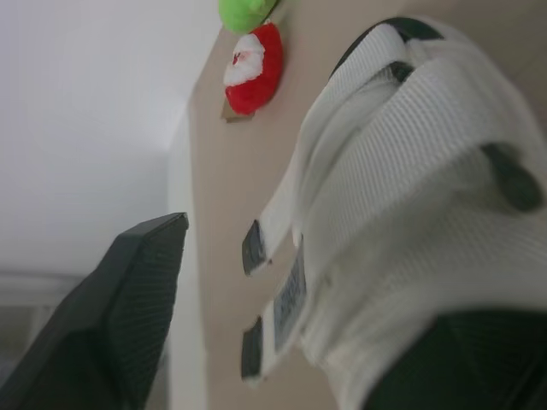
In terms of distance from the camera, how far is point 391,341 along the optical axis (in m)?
0.072

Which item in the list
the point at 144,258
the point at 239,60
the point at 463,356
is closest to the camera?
the point at 463,356

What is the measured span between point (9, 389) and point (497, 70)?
6.00 inches

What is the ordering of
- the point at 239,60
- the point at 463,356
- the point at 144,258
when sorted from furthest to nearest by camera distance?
the point at 239,60 > the point at 144,258 > the point at 463,356

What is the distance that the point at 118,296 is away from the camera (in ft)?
0.198

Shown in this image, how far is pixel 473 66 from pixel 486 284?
60 mm

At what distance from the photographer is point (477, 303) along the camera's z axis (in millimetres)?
82

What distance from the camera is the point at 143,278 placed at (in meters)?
0.069

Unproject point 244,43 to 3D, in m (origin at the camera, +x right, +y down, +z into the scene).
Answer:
(-0.024, -0.121, 0.254)

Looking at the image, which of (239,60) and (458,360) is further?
(239,60)

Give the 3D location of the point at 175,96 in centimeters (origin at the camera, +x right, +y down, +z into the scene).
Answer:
(-16.5, -17.4, 55.2)

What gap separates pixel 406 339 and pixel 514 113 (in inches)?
2.97

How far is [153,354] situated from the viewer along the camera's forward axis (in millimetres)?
70

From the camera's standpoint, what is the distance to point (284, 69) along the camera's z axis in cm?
28.4

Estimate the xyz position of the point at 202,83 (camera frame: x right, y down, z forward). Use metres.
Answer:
(-0.113, -0.183, 0.512)

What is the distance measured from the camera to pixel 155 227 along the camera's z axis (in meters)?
0.083

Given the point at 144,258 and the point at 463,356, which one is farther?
the point at 144,258

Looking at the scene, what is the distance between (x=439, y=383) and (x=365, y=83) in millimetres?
81

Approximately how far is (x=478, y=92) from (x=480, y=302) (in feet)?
0.172

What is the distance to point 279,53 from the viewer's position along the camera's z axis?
26.5cm

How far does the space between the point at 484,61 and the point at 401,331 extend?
0.088 m

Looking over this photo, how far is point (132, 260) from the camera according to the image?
6.7cm

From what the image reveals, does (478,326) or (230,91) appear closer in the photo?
(478,326)
